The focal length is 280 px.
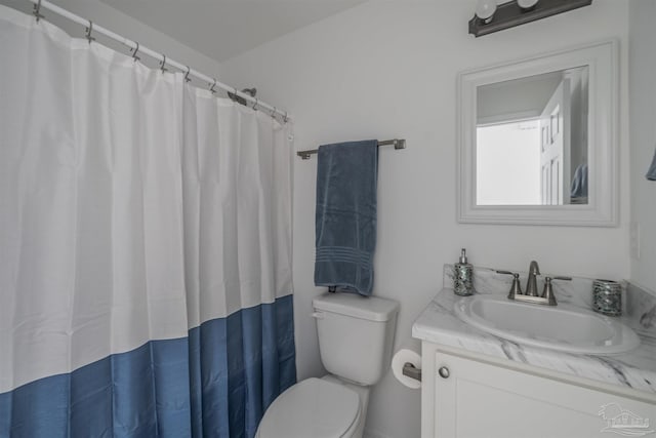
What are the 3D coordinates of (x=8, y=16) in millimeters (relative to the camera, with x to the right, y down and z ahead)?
(-873, -552, 756)

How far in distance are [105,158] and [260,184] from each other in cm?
70

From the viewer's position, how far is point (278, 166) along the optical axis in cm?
167

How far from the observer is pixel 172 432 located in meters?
1.06

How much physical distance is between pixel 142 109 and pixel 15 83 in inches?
12.7

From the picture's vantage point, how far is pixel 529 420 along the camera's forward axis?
2.34 feet

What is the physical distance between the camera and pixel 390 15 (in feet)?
4.60

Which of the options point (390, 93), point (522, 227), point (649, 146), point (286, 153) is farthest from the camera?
point (286, 153)

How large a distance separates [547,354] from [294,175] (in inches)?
57.4

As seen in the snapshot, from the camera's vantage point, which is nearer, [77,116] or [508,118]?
[77,116]

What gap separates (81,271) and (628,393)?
1529 mm

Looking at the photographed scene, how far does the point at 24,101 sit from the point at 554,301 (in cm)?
183

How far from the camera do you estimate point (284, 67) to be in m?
1.78

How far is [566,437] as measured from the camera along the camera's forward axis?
678mm

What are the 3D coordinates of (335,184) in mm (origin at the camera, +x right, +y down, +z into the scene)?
(41, -186, 1475)

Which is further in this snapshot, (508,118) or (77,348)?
(508,118)

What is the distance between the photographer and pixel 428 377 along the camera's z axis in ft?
2.80

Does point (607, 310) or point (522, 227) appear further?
point (522, 227)

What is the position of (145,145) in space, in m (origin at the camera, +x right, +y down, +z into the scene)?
(-0.69, -0.28, 1.04)

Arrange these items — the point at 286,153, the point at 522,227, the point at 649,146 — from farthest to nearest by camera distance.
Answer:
the point at 286,153 → the point at 522,227 → the point at 649,146

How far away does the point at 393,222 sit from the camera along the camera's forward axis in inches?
55.6

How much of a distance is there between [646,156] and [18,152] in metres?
1.87

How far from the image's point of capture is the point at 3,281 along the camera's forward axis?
2.47ft
